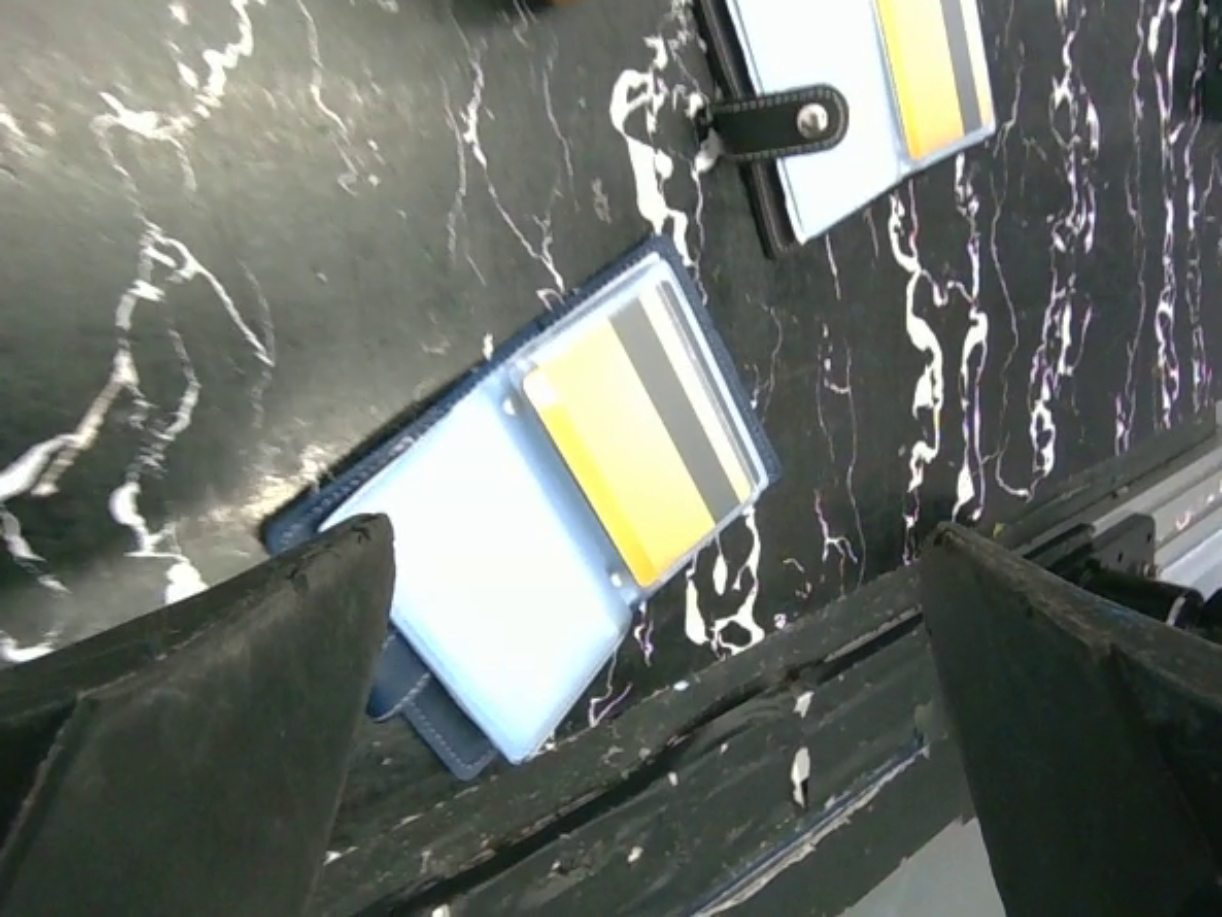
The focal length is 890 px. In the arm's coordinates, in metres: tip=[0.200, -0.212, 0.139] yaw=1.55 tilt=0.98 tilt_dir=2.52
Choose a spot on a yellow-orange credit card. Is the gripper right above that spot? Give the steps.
Yellow-orange credit card: at (627, 402)
Going straight down, the gripper lands at: (374, 454)
Error right in the image ≈ 0.080 m
Error up in the image ≈ 0.011 m
Image right, in the arm's axes = (cos(yaw), sin(yaw)) = (cos(1.55), sin(1.55)) = (0.021, 1.000)
Image up, in the arm's axes = (-sin(yaw), cos(yaw)) = (-1.000, 0.021)
Move = error right · image right + error up · image up = 0.080 · (0.021, 1.000) + 0.011 · (-1.000, 0.021) = (-0.009, 0.080) m
Target = tip + move = (0.200, -0.212) + (-0.009, 0.080) = (0.191, -0.132) m
Distance to move = √((-0.009)² + 0.080²) = 0.081 m
Lined up (within 0.02 m)? 0.081 ≥ 0.02, so no
